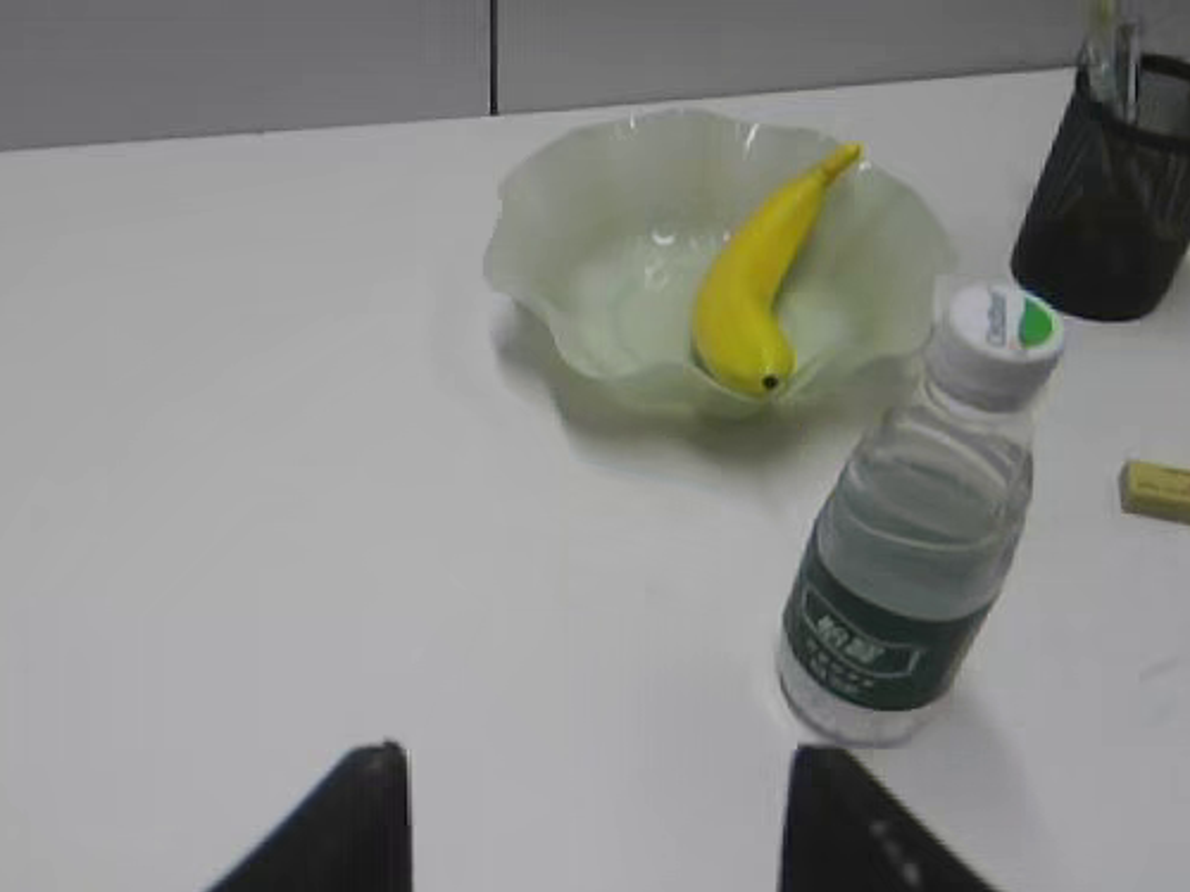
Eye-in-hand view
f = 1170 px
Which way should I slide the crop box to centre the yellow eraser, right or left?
right
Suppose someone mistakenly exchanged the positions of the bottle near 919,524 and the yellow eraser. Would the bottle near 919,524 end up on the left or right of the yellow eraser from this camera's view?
right
